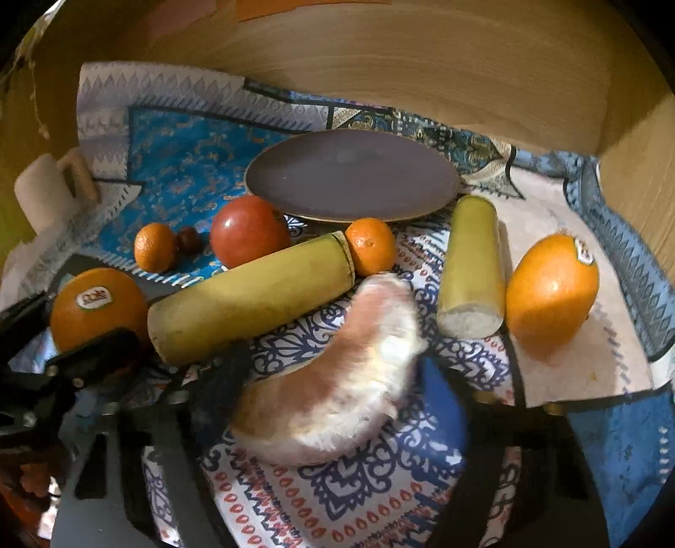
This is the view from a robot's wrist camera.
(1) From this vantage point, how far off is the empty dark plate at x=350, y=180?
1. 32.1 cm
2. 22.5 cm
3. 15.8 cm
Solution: 2
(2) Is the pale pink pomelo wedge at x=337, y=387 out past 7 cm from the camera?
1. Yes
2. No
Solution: 1
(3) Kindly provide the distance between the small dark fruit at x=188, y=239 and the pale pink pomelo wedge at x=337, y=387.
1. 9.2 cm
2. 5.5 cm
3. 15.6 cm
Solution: 3
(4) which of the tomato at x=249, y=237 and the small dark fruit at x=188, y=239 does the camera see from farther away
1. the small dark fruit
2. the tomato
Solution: 1
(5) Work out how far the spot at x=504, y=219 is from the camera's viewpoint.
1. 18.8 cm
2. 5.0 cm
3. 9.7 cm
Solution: 1
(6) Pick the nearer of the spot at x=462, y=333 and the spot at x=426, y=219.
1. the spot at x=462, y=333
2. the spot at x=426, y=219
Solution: 1
